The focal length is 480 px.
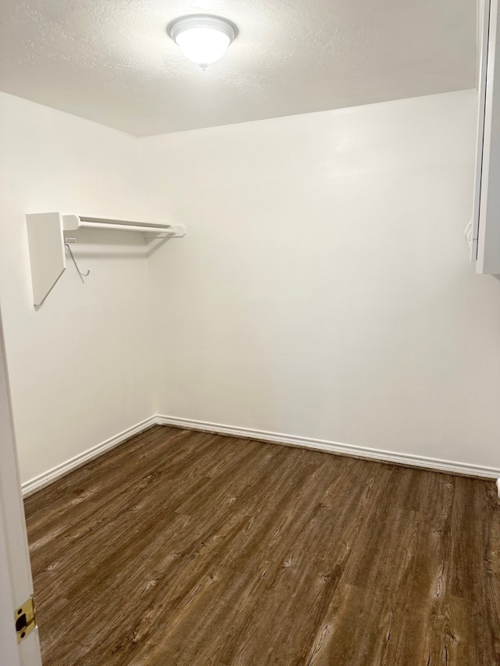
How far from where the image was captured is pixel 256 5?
1.83 meters

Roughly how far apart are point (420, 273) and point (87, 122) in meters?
2.39

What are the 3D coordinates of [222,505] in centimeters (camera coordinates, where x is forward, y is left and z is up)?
(274, 16, -98)

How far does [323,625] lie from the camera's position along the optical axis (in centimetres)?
186

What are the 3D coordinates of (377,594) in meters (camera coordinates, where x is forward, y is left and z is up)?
(2.01, -0.53, -1.09)

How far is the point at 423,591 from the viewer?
6.64 feet

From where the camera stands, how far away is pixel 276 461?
3.29 metres

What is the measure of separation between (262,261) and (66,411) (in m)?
1.68

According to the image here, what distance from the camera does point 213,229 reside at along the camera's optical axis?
3611 mm

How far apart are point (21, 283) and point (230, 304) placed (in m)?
1.44

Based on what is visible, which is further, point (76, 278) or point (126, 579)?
point (76, 278)

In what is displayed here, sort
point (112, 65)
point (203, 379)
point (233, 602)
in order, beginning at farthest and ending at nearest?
1. point (203, 379)
2. point (112, 65)
3. point (233, 602)

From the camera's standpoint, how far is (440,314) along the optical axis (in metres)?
3.00

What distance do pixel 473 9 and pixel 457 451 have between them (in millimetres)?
2381

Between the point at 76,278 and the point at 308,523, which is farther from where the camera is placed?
the point at 76,278

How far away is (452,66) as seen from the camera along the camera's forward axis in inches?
95.6

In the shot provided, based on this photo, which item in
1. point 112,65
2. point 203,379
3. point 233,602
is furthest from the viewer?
point 203,379

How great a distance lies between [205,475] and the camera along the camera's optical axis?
3.11 meters

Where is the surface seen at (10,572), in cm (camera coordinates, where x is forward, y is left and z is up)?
(66, 33, -33)

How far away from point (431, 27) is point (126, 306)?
103 inches

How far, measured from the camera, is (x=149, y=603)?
1.99m

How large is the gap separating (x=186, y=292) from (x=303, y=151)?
1359 mm

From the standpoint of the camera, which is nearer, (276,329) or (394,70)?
(394,70)
